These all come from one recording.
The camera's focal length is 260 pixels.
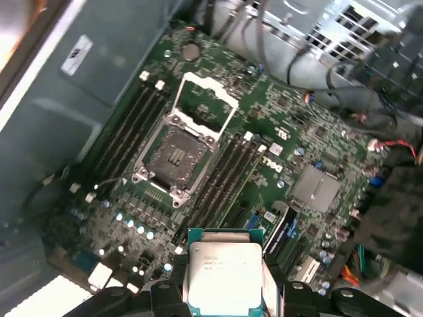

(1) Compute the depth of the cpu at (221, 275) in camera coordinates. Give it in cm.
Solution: 15 cm
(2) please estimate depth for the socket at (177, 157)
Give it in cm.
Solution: 31 cm
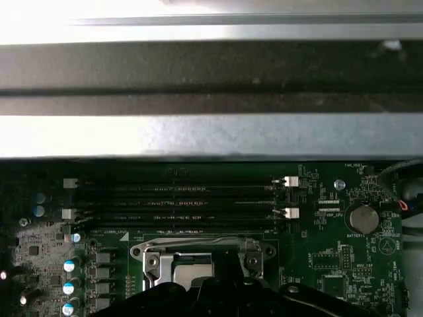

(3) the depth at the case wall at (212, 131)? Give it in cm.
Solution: 4 cm
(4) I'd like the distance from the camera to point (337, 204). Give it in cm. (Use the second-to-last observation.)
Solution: 31 cm
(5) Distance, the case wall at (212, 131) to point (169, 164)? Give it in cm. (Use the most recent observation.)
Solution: 15 cm
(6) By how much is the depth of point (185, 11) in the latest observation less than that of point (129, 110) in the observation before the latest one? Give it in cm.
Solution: 8 cm
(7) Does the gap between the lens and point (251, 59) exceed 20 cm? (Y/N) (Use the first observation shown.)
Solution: Y
